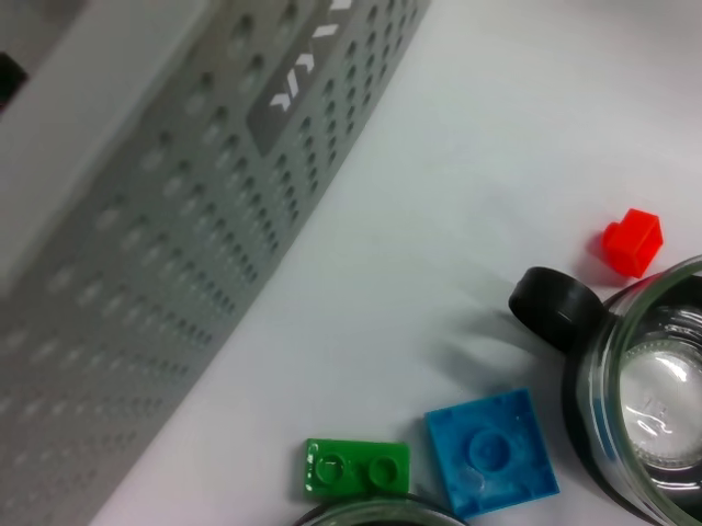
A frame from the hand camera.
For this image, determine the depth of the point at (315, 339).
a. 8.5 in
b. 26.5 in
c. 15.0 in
a
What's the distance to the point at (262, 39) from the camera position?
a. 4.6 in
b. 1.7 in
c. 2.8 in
a
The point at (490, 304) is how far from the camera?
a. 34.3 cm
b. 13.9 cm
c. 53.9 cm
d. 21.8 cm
d
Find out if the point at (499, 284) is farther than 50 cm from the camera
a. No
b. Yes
a
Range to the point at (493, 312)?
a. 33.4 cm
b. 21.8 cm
b
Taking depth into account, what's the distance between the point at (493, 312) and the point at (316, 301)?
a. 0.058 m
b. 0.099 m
a
